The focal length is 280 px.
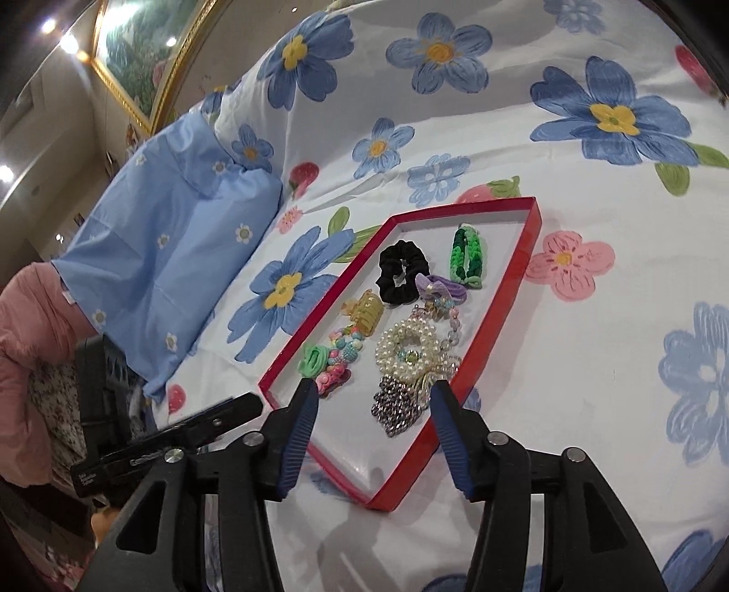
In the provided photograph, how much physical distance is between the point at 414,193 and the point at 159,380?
673mm

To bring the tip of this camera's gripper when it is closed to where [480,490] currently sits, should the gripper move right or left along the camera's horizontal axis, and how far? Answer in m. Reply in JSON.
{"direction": "right", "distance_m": 0.028}

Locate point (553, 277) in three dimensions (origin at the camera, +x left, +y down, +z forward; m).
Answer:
(-0.146, -0.028, 0.189)

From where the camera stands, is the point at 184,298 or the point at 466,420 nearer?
the point at 466,420

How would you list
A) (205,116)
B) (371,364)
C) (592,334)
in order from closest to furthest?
(592,334)
(371,364)
(205,116)

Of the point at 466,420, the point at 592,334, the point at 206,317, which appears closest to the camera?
the point at 466,420

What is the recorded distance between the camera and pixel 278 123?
53.5 cm

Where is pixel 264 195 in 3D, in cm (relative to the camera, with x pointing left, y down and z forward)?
(27.6, -30.7, 65.2)

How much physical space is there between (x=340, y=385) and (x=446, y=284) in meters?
0.136

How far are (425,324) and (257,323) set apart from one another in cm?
32.2

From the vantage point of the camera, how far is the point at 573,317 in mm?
159

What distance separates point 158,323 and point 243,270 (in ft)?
0.848

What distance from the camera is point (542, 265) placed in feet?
0.663

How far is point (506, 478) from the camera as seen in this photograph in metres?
0.057

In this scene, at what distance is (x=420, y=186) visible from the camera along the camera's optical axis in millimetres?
406

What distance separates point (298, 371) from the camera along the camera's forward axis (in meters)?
0.302

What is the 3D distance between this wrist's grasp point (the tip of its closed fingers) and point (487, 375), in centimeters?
9.1

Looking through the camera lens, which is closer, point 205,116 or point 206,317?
point 206,317

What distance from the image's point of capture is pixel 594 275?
0.164 meters

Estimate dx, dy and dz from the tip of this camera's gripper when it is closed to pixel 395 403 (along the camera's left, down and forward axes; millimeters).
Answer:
(-17, 30, 67)

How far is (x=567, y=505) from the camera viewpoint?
0.045 meters

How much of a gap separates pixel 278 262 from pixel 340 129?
1.021 feet

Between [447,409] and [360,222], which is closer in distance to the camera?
[447,409]

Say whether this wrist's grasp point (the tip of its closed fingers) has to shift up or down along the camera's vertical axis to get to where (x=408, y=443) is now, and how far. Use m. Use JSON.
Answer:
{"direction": "down", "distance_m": 0.053}

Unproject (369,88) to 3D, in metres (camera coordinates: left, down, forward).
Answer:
(0.002, -0.415, 0.397)

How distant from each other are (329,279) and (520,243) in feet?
0.848

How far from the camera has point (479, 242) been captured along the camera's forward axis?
0.846 feet
